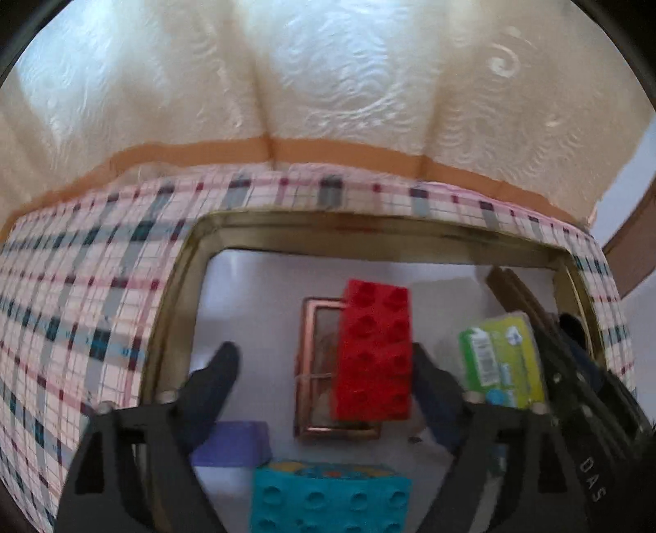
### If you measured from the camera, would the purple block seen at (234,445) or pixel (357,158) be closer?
Looks like the purple block seen at (234,445).

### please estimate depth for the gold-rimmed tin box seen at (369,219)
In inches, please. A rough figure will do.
It's roughly 5 inches from the lens.

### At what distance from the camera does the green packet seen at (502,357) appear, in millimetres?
It's about 86 millimetres away.

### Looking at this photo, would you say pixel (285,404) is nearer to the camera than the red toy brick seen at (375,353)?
No.

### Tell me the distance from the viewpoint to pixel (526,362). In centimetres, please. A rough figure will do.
The camera is 8 centimetres from pixel (526,362).

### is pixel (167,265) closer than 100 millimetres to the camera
No.

